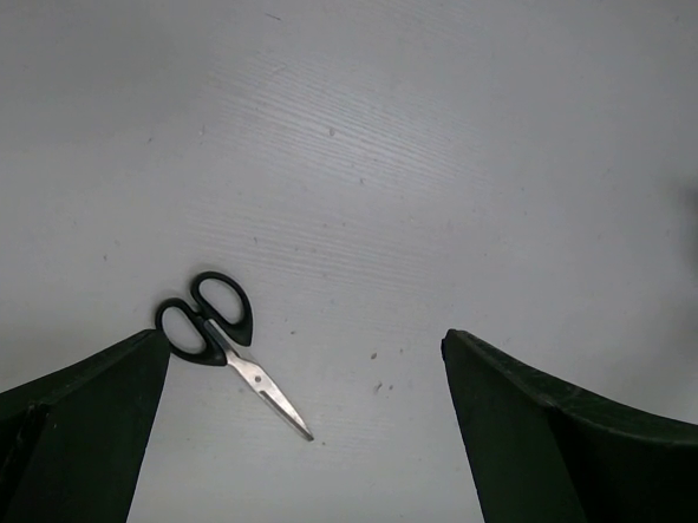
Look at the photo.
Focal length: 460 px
The gripper needs to line up with the scissors at column 219, row 353; what side-to-side move does that take in centimeters? Roughly is fine. Say it as you would aloud.
seven centimetres to the left
would 5 centimetres of forward travel leave the gripper short of the scissors at column 219, row 353
yes
